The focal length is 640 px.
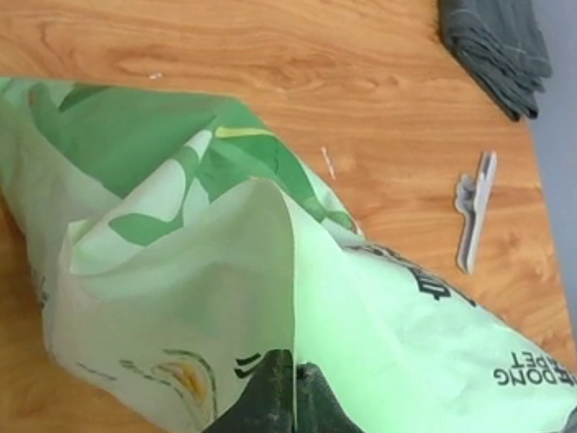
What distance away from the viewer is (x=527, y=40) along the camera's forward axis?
76.5 cm

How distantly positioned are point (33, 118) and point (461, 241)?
43.3 centimetres

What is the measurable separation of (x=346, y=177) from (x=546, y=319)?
1.139ft

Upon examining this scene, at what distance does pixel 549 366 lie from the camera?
25.2 cm

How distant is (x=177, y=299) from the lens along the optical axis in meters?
0.16

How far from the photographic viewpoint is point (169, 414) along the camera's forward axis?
0.17m

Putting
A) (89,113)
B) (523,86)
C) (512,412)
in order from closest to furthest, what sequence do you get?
1. (512,412)
2. (89,113)
3. (523,86)

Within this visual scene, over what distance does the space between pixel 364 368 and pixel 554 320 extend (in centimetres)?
65.5

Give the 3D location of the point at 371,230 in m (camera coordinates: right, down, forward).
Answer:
(0.068, 0.012, 0.532)

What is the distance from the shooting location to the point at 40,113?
1.003 ft

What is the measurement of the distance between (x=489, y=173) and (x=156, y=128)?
460 mm

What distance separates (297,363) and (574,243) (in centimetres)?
75.0

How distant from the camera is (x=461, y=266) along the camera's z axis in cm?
61.2

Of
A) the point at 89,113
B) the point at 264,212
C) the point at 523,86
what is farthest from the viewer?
the point at 523,86

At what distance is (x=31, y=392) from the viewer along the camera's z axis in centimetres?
31.5

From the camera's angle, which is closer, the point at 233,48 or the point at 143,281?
the point at 143,281

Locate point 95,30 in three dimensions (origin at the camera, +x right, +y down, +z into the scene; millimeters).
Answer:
(-114, -109, 394)

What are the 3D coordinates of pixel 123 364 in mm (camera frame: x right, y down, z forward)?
(-48, 43, 182)

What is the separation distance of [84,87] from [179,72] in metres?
0.11

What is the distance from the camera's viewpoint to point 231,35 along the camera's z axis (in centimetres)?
47.1

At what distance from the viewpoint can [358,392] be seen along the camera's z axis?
0.15m

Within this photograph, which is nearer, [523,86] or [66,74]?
[66,74]

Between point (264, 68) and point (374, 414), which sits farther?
point (264, 68)
